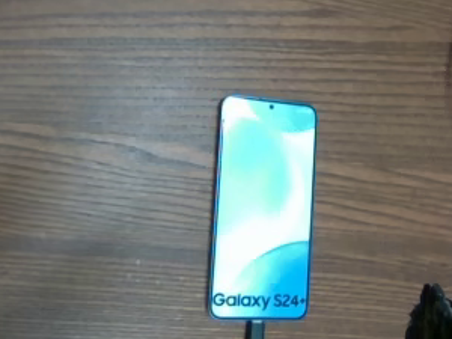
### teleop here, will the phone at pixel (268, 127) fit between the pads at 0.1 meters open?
yep

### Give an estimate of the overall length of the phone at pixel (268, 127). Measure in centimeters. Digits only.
15.6

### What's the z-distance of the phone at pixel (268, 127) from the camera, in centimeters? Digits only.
35.7

